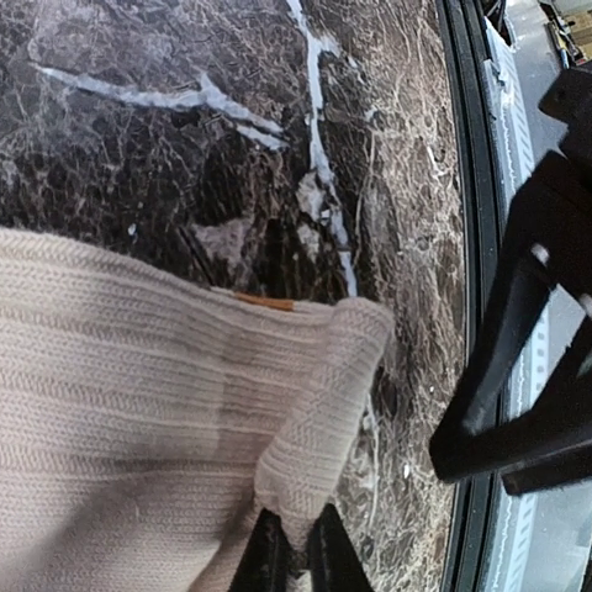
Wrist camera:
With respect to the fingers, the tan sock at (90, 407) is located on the left.
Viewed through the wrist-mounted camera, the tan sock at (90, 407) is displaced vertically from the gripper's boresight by 3.8 cm up.
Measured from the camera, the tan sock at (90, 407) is 6.9 cm away.
